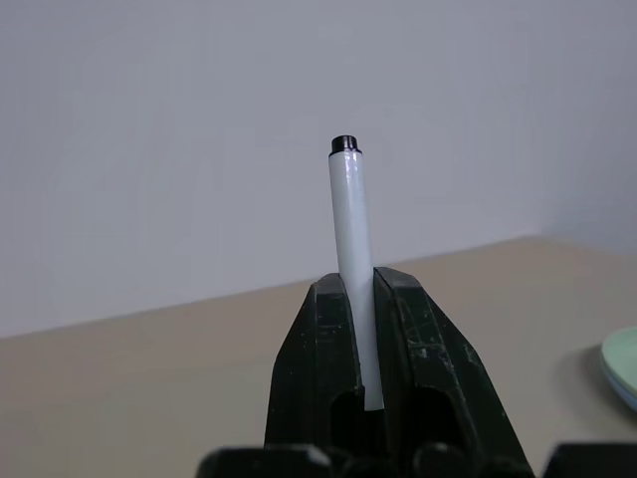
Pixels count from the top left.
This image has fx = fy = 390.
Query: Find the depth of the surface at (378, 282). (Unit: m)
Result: 0.086 m
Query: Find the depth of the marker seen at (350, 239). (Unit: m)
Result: 0.093 m
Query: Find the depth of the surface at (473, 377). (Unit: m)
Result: 0.061 m
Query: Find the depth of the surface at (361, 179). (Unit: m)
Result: 0.099 m
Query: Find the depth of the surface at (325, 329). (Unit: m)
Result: 0.069 m
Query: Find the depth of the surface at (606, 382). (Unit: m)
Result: 0.343 m
